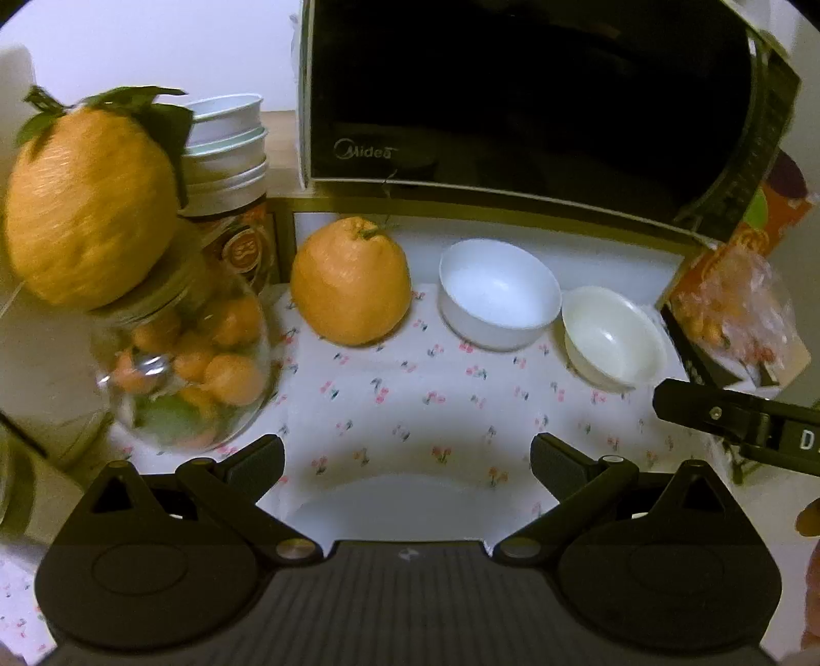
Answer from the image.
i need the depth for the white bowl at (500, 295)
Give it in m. About 0.357 metres from the camera.
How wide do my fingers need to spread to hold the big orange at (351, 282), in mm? Best guess: 91 millimetres.
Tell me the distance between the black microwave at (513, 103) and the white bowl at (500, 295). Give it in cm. Estimated: 18.7 centimetres.
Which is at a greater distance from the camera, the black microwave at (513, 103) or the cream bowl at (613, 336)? That's the cream bowl.
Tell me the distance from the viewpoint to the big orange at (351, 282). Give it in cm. 25.5 centimetres.
